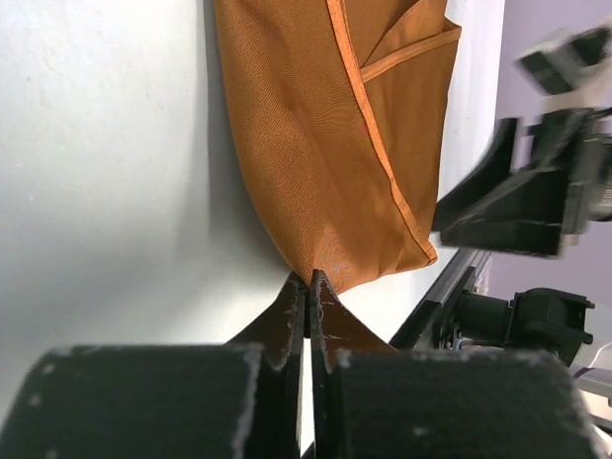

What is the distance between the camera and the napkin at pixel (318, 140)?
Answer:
17.9 centimetres
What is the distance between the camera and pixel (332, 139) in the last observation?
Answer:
19.1 centimetres
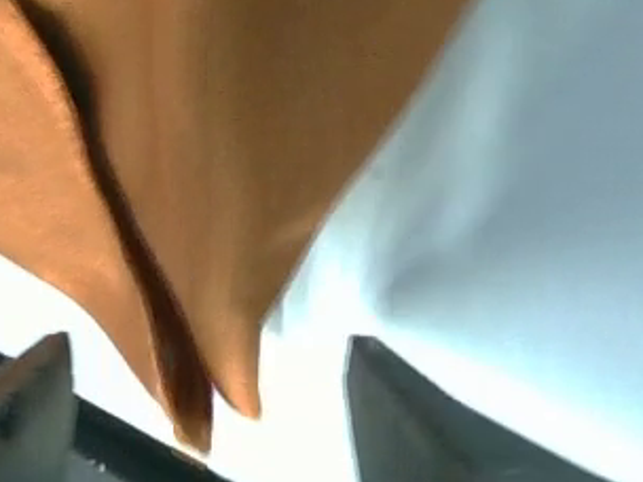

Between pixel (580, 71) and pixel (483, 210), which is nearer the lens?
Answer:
Pixel (580, 71)
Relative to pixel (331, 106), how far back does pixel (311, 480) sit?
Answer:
9.6 centimetres
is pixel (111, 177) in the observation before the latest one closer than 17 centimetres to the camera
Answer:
Yes
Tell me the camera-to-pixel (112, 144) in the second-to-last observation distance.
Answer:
11.3 centimetres
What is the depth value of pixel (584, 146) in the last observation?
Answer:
11.4 centimetres
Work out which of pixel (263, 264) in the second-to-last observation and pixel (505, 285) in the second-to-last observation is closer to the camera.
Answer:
Pixel (263, 264) in the second-to-last observation
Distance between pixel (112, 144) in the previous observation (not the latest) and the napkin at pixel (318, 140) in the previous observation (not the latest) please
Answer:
9.2 centimetres
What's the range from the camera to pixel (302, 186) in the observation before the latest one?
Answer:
15.5 centimetres
